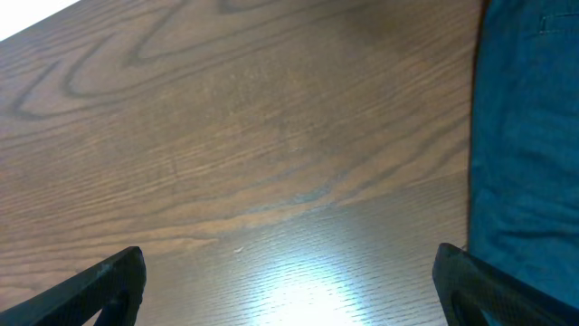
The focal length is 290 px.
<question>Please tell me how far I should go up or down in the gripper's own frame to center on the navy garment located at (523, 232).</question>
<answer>Move the gripper 9.5 centimetres down.</answer>
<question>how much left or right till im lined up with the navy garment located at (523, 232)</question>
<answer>Looks like 21.2 centimetres right.</answer>
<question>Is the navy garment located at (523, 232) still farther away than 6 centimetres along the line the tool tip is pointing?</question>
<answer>yep</answer>
